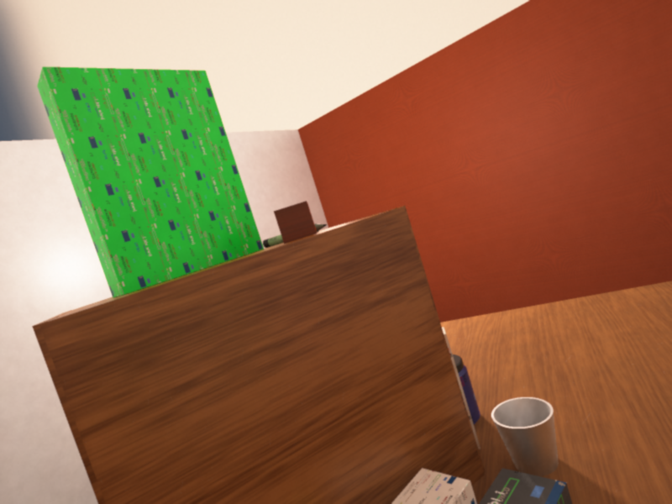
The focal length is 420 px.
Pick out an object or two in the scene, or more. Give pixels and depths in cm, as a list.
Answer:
- box (149, 171): 55.4 cm
- cube (295, 222): 57.1 cm
- cup (530, 440): 55.6 cm

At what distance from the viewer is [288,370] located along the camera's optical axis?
47.8cm

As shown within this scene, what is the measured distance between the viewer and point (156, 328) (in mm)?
417

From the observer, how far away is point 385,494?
0.525 meters

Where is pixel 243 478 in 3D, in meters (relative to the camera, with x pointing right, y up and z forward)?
(-0.098, -0.240, 0.444)

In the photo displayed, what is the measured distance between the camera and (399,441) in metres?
0.541

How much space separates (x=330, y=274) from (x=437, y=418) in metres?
0.255

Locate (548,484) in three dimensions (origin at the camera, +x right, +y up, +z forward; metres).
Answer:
(0.260, -0.284, 0.512)

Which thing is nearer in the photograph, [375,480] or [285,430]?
[285,430]

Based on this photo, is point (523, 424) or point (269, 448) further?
point (523, 424)

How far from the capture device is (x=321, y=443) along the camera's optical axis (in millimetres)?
489

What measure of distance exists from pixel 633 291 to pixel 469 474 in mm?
822

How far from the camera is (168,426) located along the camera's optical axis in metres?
0.414

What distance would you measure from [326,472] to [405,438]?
0.117 meters

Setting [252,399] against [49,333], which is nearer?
[49,333]

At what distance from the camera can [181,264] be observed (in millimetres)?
563

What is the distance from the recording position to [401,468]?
0.539 metres

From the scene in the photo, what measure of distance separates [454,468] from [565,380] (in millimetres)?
339
